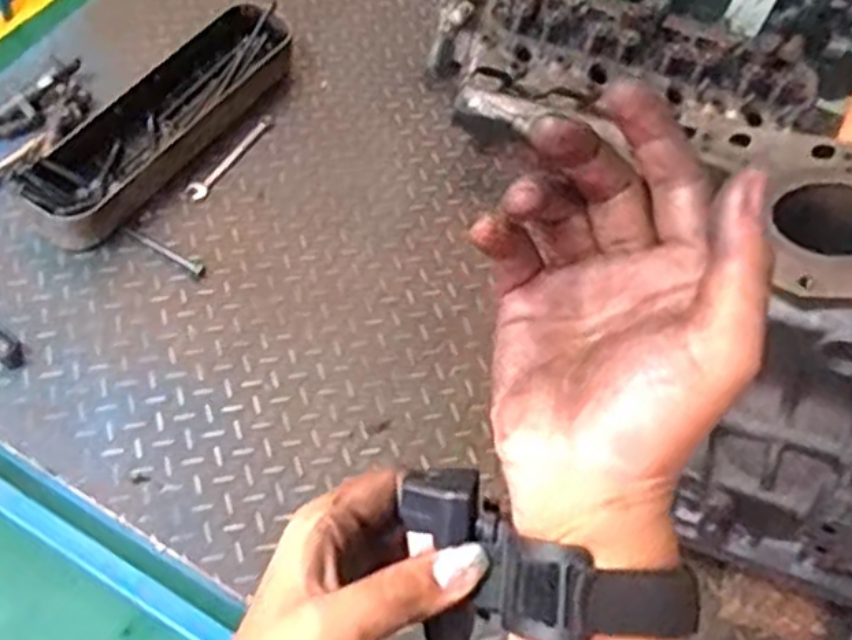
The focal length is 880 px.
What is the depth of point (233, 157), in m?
1.239
